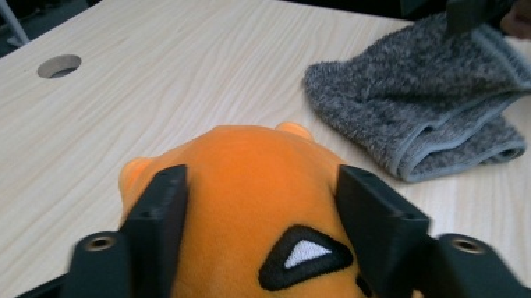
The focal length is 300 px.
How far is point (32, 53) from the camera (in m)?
0.37
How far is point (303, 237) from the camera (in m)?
0.08
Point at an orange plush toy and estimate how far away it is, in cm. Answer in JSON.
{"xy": [254, 183], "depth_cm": 9.1}
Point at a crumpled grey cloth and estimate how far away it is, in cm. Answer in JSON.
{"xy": [420, 105], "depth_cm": 23.8}
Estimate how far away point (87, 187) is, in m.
0.23
